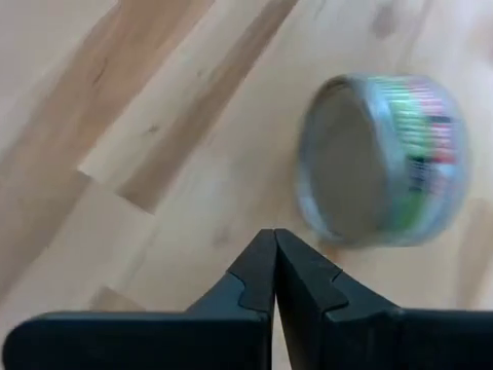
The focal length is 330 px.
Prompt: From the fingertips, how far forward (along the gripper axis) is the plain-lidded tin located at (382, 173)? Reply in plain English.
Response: The approach-axis offset between the TCP and the plain-lidded tin located at (382, 173) is 2.1 centimetres.

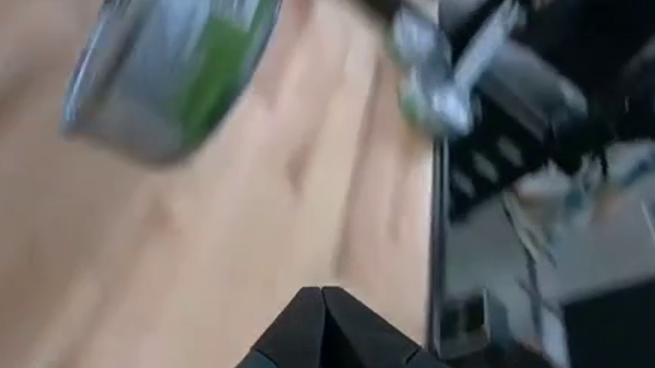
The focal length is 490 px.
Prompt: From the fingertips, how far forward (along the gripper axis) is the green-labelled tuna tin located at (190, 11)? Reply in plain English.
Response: The approach-axis offset between the TCP and the green-labelled tuna tin located at (190, 11) is 3.2 centimetres.

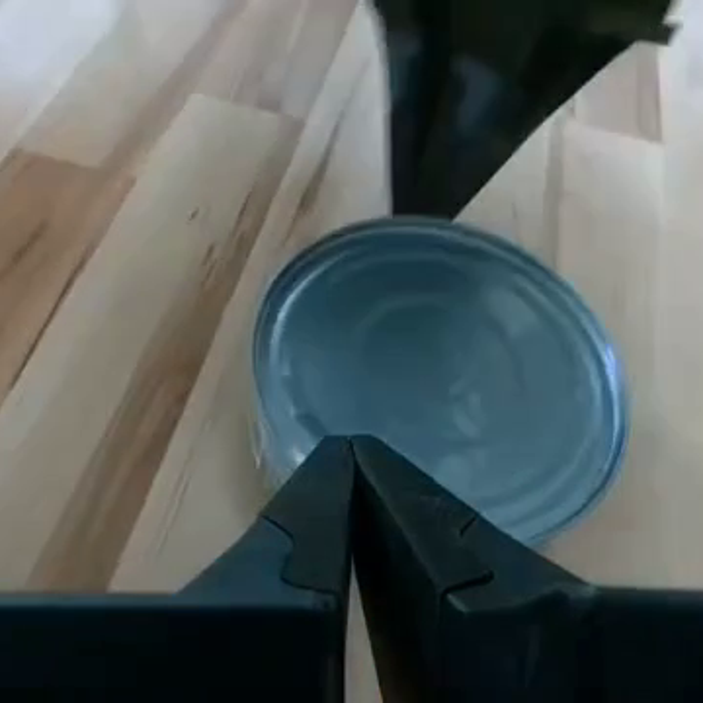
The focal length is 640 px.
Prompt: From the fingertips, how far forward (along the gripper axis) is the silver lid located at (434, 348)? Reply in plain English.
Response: The approach-axis offset between the TCP and the silver lid located at (434, 348) is 4.2 centimetres.

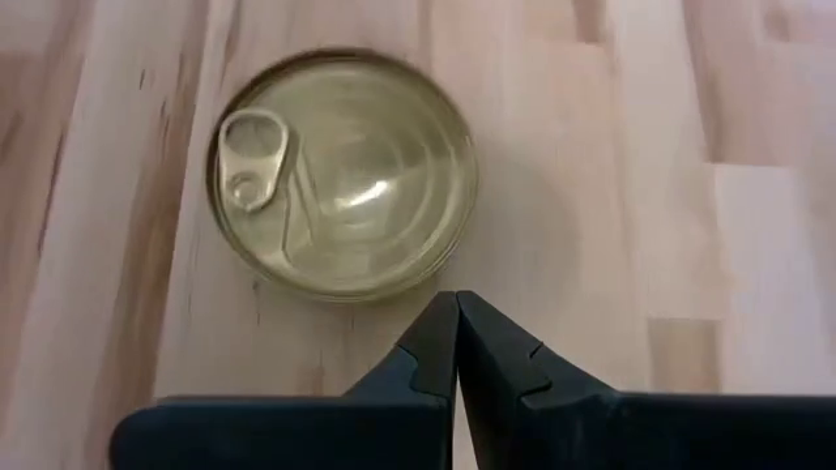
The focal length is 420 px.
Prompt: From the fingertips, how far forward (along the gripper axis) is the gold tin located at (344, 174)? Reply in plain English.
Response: The approach-axis offset between the TCP and the gold tin located at (344, 174) is 3.9 centimetres.

